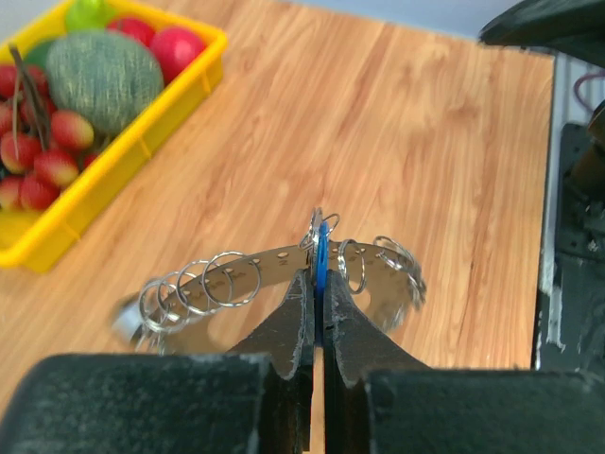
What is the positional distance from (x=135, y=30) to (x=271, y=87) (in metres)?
0.18

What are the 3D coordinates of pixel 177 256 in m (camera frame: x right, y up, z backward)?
(-0.133, -0.032, -0.443)

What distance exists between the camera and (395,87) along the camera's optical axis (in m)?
0.57

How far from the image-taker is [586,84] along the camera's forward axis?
559 mm

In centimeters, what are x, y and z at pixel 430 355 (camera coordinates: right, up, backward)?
(12.2, -12.1, -38.0)

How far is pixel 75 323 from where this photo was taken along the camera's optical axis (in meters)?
0.41

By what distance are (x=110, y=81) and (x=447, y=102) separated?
415 millimetres

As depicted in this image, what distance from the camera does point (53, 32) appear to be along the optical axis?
1.848 feet

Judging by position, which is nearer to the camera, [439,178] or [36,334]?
[36,334]

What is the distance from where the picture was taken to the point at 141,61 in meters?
0.46

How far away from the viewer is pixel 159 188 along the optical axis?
48.9 centimetres

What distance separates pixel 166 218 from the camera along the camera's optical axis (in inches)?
18.42

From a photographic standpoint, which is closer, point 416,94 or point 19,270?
point 19,270

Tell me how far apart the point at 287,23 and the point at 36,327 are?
53.7 cm

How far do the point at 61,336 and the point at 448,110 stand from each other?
522 millimetres

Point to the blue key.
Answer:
(320, 257)

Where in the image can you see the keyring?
(267,268)

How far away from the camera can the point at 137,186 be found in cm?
49.1

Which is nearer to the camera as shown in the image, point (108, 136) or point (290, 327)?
point (290, 327)
